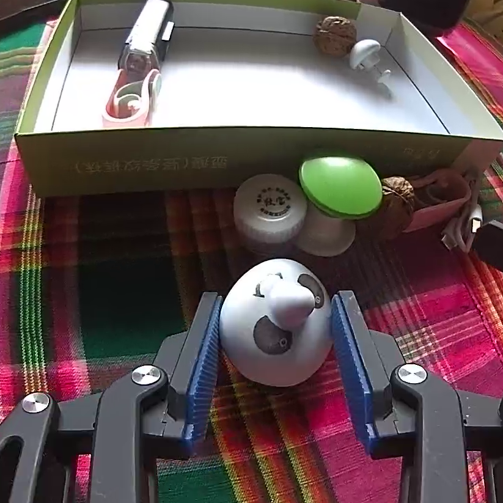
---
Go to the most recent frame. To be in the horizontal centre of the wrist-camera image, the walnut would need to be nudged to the left.
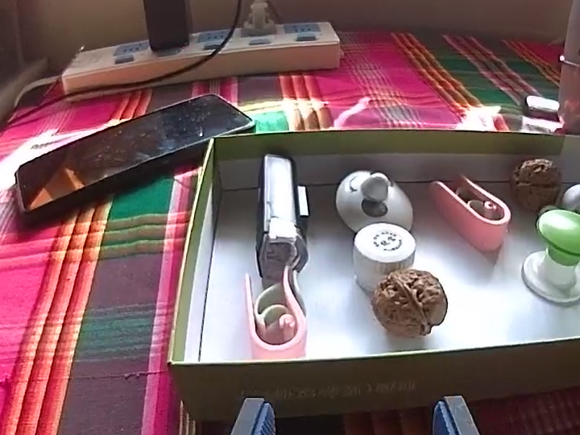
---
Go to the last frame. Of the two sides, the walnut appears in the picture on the right.
